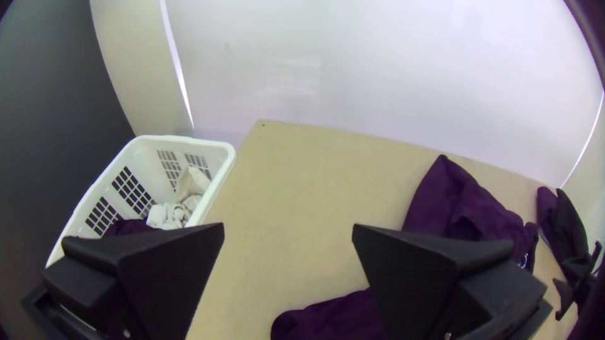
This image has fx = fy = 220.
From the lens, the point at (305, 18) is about 17.7 in away.
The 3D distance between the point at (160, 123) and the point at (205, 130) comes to 12.0 in.
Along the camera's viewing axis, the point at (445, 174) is 14.4 in out.
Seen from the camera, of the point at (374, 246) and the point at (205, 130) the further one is the point at (205, 130).
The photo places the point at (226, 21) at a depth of 19.6 in.
